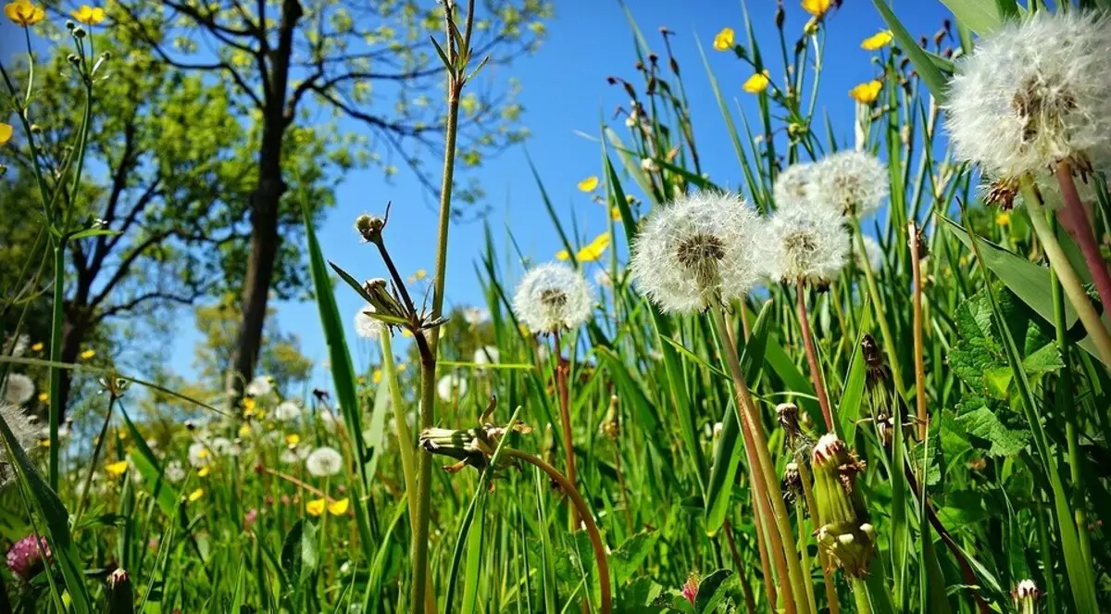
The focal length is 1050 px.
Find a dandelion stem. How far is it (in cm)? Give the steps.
Position in the image: (813, 357)
Endpoints: (799, 278), (830, 432)
Apparent size = √((830 − 799)² + (432 − 278)²) = 157 px
Physical size ≈ 5.8 cm
Distance = focal length × physical size ÷ apparent size = 1050 × 5.8 ÷ 157 = 38.8 cm
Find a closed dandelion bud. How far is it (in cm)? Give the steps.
Position in the image: (841, 507)
Endpoints: (827, 434), (855, 576)
Apparent size = √((855 − 827)² + (576 − 434)²) = 145 px
Physical size ≈ 3.8 cm
Distance = focal length × physical size ÷ apparent size = 1050 × 3.8 ÷ 145 = 27.5 cm
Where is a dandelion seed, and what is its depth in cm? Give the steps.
Position in the image: (696, 252)
Endpoints: (639, 286), (756, 216)
Apparent size = √((756 − 639)² + (286 − 216)²) = 136 px
Physical size ≈ 4.8 cm
Distance = focal length × physical size ÷ apparent size = 1050 × 4.8 ÷ 136 = 37.1 cm
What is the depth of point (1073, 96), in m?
0.28
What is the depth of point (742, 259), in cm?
36.2
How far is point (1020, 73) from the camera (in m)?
0.29
